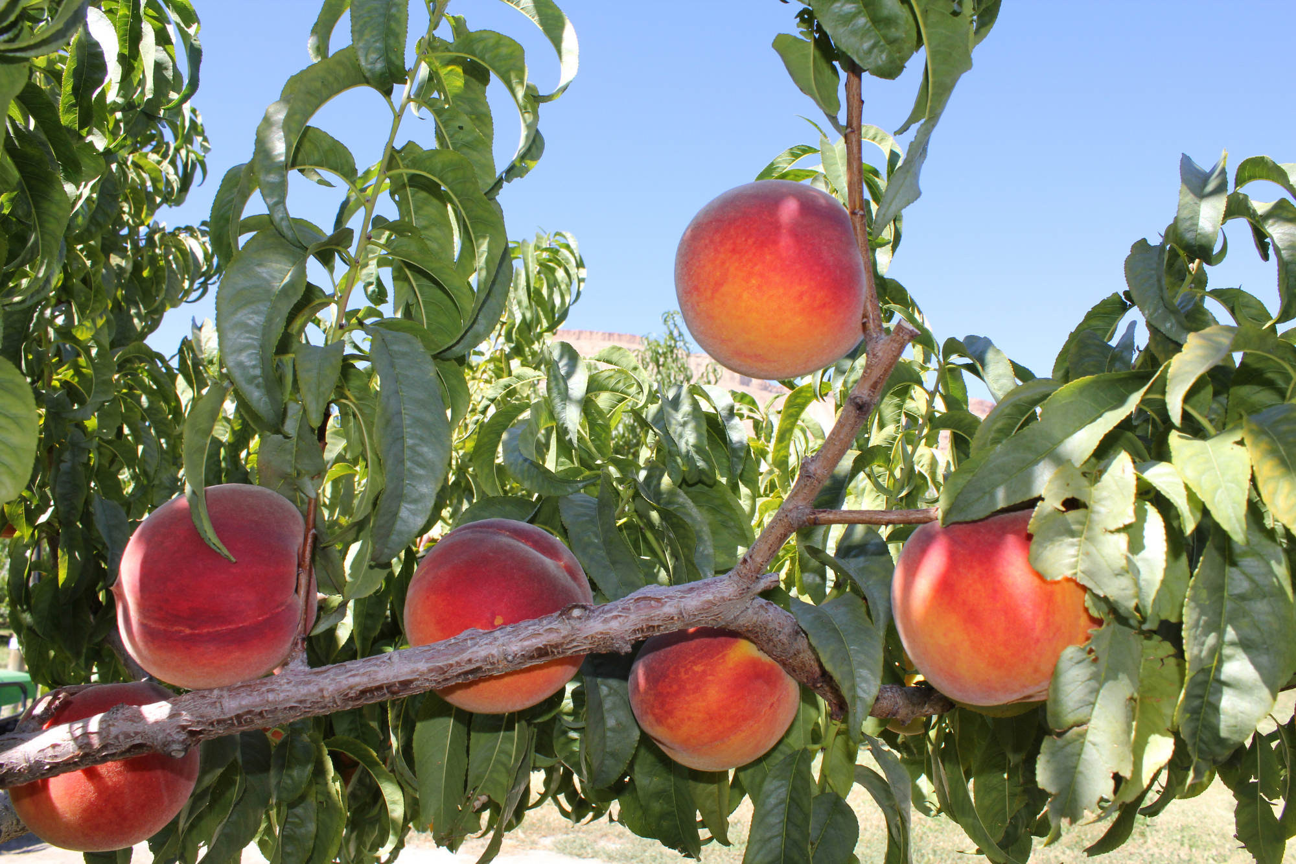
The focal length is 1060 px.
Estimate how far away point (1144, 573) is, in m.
0.370
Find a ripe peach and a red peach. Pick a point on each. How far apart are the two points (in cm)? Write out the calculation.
Ripe peach: at (214, 590), depth ≈ 44.1 cm
Red peach: at (985, 611), depth ≈ 41.1 cm
Gap across the image ≈ 31.1 cm
Depth gap = 44.1 - 41.1 = 3.0 cm
Total distance = √(gap across the image² + depth gap²) = √(31.1² + 3.0²) = 31.2 cm
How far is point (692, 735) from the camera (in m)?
0.499
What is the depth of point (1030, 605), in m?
0.409
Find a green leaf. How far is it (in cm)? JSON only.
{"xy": [405, 439], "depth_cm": 39.6}
